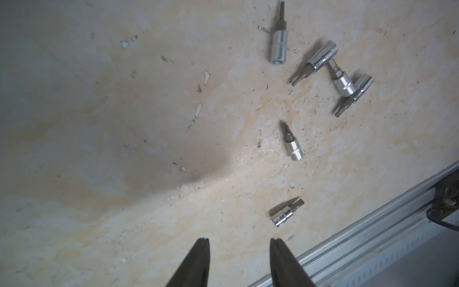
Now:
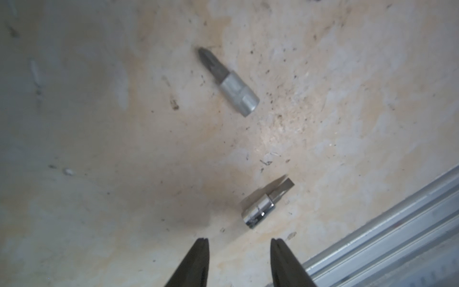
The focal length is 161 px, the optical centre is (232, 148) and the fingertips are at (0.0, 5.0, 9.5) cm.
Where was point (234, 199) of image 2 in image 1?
[268, 207]
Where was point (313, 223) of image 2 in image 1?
[304, 231]
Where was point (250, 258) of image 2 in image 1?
[262, 251]
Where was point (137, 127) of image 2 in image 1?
[235, 152]
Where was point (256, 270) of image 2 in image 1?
[261, 262]
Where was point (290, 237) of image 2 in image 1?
[289, 239]
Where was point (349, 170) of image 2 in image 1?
[329, 200]
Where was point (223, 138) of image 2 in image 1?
[275, 168]
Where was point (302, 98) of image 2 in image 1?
[318, 156]
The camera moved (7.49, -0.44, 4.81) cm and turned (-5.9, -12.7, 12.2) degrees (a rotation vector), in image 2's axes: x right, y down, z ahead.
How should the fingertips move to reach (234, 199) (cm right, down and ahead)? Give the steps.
Match in image 1: (268, 207)
Lens distortion: small
Without the rotation = (268, 207) rotated by (5.9, 12.7, -12.2) degrees = (317, 180)
Shift in x = 317 - 234 = 83 px
Pixels from centre = 317 - 232 = 85 px
Depth = (focal length * move right - pixels from centre * move ahead) / shift = (161 * 7.49 - 85 * 4.81) / 83 = (1205.89 - 408.85) / 83 = 797.04 / 83 = 9.6 cm
Right of the camera ~ 0.1 cm
Down from the camera ~ 2.9 cm
From the fingertips = (right, down, depth) - fingertips = (0.1, 2.9, 9.6) - (0.0, 5.0, 9.5) = (0.1, -2.1, 0.1) cm
If I closed now, would that point be between the fingertips? no
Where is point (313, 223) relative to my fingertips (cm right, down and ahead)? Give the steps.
Match in image 1: (304, 231)
Lens distortion: small
Without the rotation = (304, 231) rotated by (5.9, 12.7, -12.2) degrees = (364, 199)
Shift in x = 364 - 313 = 51 px
Pixels from centre = 364 - 232 = 132 px
Depth = (focal length * move right - pixels from centre * move ahead) / shift = (161 * 7.49 - 132 * 4.81) / 51 = (1205.89 - 634.92) / 51 = 570.97 / 51 = 11.2 cm
Right of the camera ~ 5.6 cm
Down from the camera ~ 4.9 cm
From the fingertips = (right, down, depth) - fingertips = (5.6, 4.9, 11.2) - (0.0, 5.0, 9.5) = (5.6, -0.1, 1.7) cm
If I closed now, would that point be between the fingertips? no
